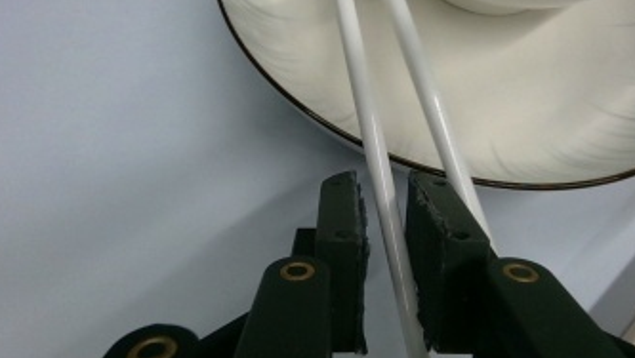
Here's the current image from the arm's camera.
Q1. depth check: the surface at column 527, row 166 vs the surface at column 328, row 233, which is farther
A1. surface at column 527, row 166

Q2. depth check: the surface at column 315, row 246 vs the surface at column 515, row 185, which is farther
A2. surface at column 515, row 185

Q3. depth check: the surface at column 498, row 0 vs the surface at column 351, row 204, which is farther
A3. surface at column 498, row 0

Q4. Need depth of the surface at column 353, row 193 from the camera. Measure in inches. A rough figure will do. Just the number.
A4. 4

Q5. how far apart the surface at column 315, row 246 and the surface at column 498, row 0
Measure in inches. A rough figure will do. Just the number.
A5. 4

